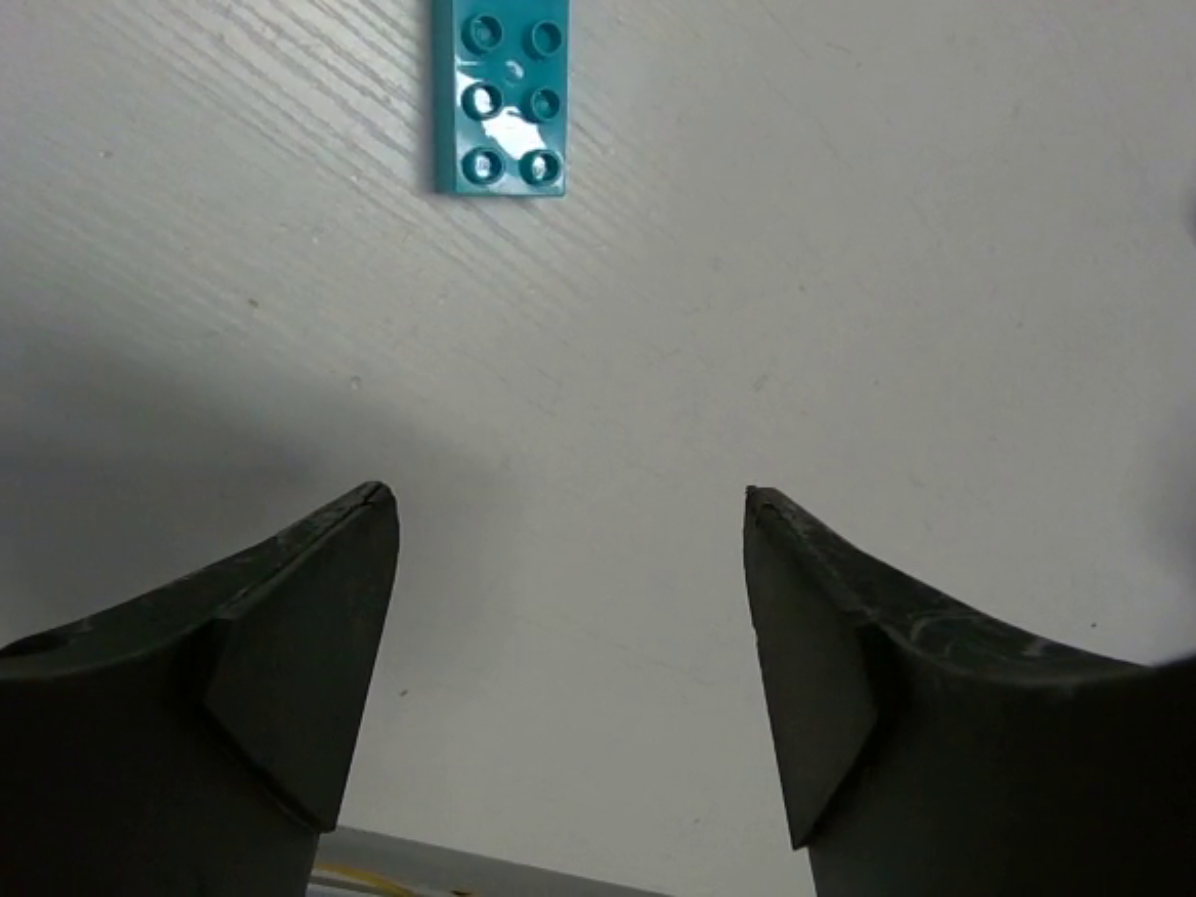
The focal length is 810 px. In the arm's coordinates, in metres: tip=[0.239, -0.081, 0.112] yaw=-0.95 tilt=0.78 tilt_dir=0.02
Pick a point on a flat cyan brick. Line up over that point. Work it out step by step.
Flat cyan brick: at (504, 62)
Spot straight below the gripper: (411, 390)
Gap right in the picture: about 0.023 m
Gap up in the picture: about 0.088 m
Picture right, in the arm's axes = (cos(yaw), sin(yaw)) = (cos(-0.95), sin(-0.95)) = (0.582, -0.813)
Picture up, in the arm's axes = (-sin(yaw), cos(yaw)) = (0.813, 0.582)
Move = gap right * picture right + gap up * picture up = 0.023 * (0.582, -0.813) + 0.088 * (0.813, 0.582) = (0.085, 0.033) m
New position = tip + move = (0.239, -0.081) + (0.085, 0.033) = (0.324, -0.048) m
Distance to move = sqrt(0.085^2 + 0.033^2) = 0.091 m
Already lined up (within 0.02 m)? 0.091 >= 0.02, so no
